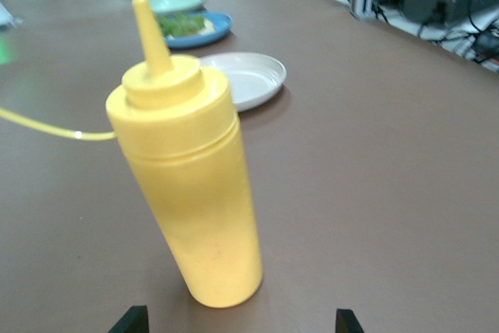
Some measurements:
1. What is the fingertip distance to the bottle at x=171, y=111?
10.5 cm
